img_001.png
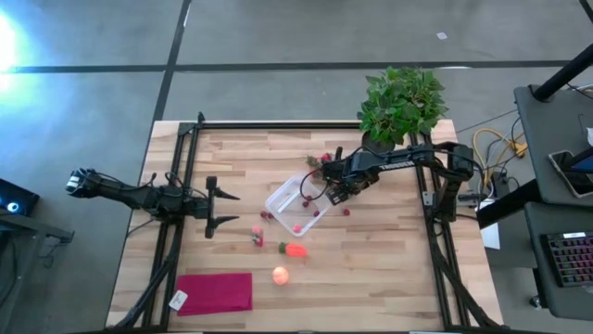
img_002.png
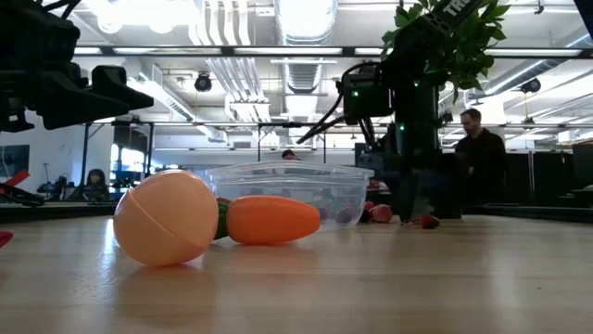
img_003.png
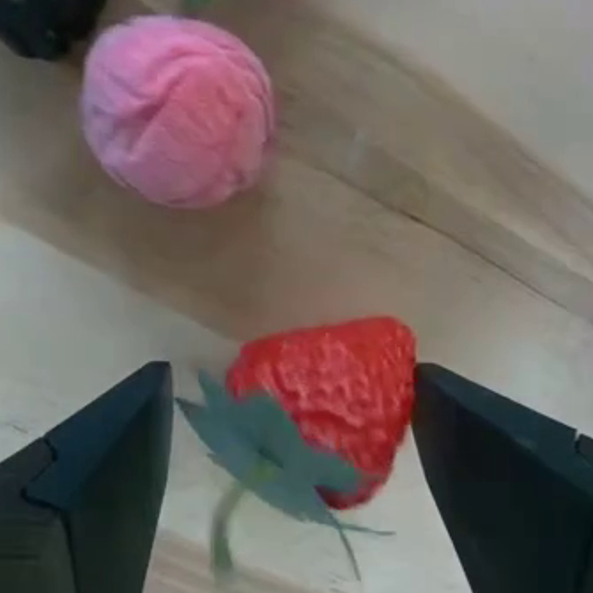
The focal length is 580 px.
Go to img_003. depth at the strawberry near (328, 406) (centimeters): 9.7
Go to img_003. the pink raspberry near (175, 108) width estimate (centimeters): 2.7
